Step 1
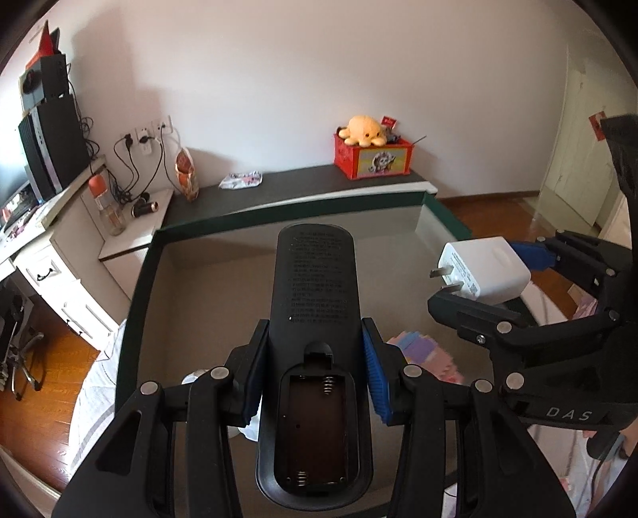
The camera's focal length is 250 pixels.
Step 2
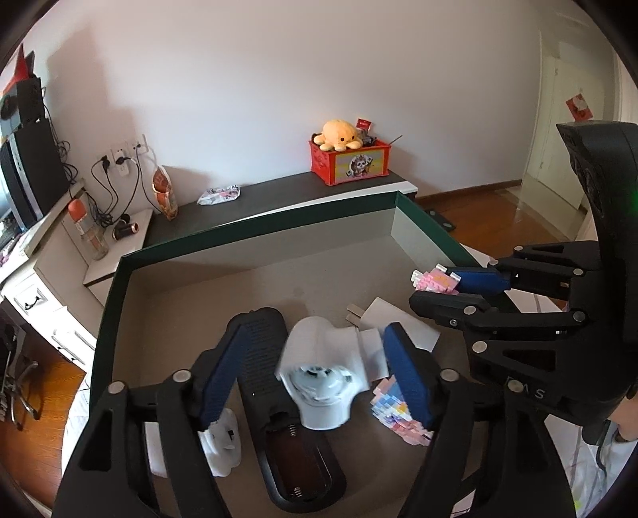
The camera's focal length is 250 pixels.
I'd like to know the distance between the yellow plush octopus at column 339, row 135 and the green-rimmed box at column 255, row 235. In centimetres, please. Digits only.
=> 87.3
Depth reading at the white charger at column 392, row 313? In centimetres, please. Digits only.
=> 14.6
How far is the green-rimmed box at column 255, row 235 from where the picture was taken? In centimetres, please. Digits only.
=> 21.3
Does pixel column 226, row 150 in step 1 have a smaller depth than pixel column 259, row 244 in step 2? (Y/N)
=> N
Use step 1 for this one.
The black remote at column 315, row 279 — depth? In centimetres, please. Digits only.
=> 11.7
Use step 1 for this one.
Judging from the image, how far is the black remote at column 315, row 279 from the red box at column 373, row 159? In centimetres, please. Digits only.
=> 101.8
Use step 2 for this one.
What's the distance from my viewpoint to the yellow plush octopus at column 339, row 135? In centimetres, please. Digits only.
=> 91.3
